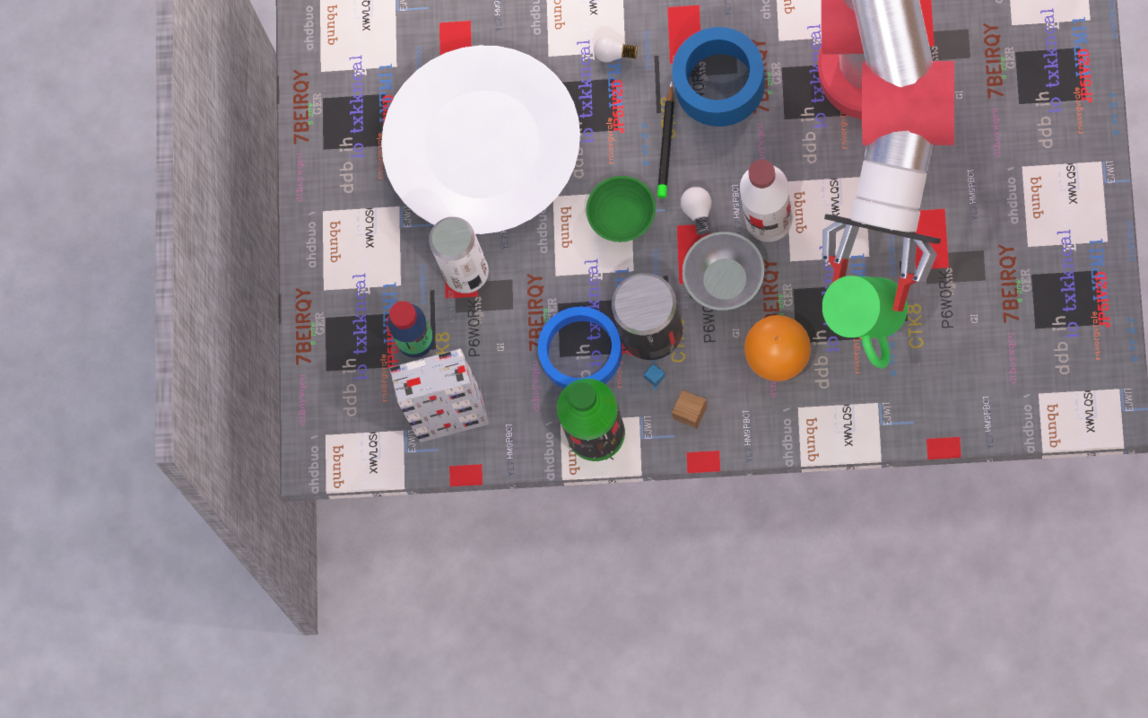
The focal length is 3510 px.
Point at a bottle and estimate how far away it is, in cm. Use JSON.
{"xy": [766, 201], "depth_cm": 399.4}
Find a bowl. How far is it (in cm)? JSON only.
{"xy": [621, 208], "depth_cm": 414.3}
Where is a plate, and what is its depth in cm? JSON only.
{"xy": [481, 138], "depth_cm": 418.5}
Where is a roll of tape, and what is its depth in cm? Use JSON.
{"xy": [708, 48], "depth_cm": 416.5}
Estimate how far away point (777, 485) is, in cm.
477.9
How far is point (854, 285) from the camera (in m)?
3.910
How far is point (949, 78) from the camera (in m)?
3.885
